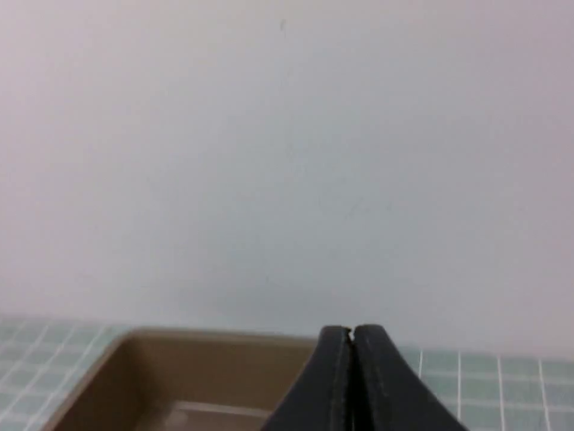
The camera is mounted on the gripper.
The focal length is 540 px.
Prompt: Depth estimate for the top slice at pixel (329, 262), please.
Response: No top slice in view

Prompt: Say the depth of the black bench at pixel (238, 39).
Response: Not in this picture

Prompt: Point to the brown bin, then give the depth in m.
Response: (119, 366), 0.664 m

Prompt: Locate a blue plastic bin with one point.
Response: No blue plastic bin in view

